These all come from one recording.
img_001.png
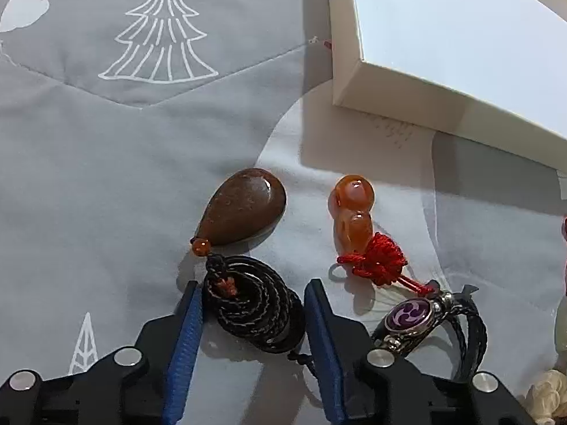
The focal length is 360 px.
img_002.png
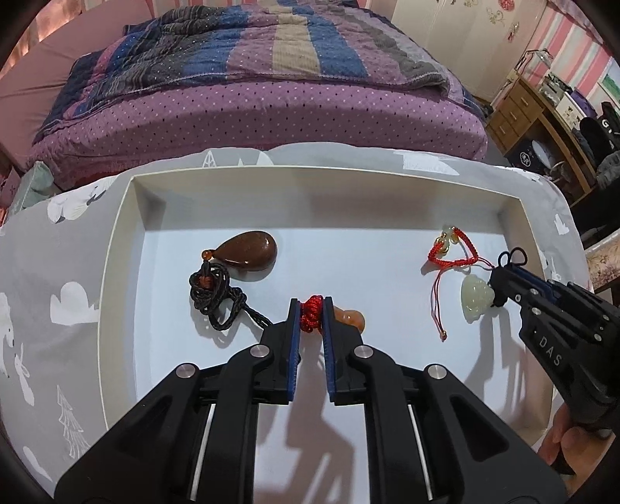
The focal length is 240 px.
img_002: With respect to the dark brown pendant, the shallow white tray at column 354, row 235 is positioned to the right in the frame.
